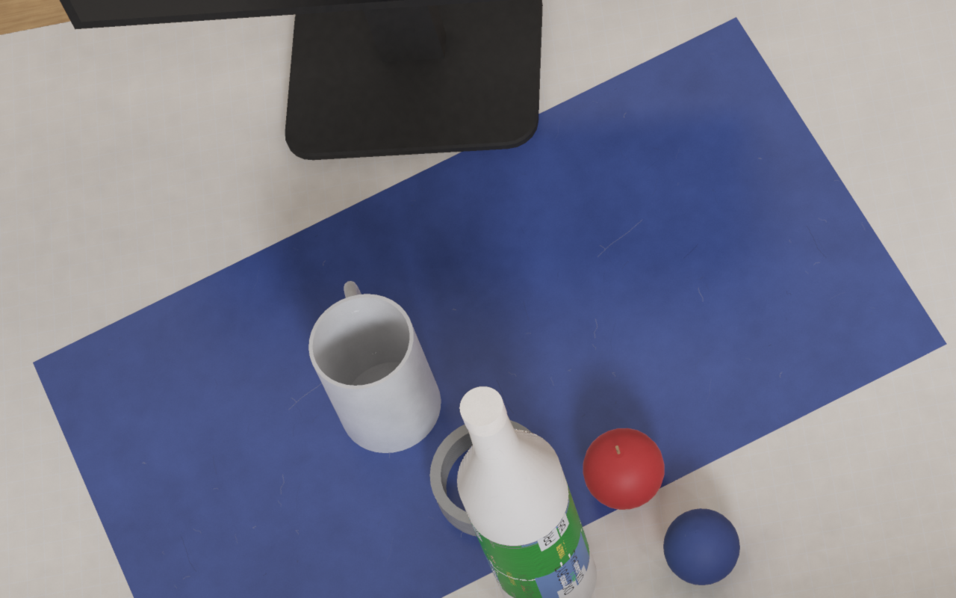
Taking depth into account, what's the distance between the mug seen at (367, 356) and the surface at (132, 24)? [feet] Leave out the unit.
1.2
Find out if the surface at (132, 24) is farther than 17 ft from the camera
Nope.
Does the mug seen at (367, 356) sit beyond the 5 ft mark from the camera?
Yep.
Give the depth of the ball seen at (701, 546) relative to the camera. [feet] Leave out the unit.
6.9
